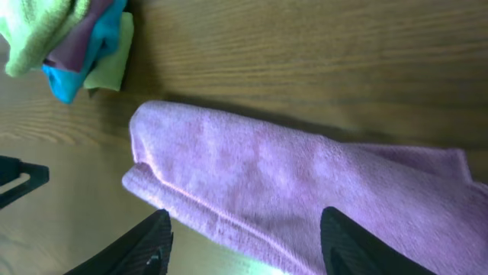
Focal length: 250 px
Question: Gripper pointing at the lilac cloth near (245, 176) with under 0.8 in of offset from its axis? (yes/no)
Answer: no

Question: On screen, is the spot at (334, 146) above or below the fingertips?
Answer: above

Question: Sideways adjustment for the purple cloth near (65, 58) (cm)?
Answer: left 21.4 cm

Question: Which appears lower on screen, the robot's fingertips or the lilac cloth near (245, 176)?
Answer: the robot's fingertips

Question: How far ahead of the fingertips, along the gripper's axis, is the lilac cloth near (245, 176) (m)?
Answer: 0.102 m

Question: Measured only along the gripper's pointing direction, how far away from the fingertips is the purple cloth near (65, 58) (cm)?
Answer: 23.3 cm

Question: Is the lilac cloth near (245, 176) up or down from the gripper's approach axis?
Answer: down

